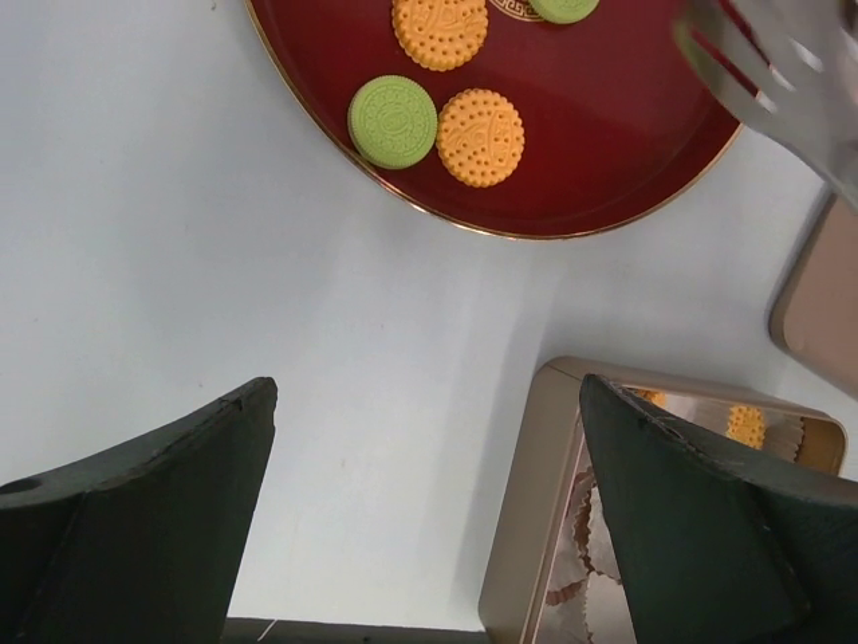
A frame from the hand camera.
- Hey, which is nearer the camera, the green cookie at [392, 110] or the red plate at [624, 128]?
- The green cookie.
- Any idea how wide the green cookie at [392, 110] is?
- 4.3 centimeters.
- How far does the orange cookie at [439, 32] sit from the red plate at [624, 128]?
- 11.9 centimeters.
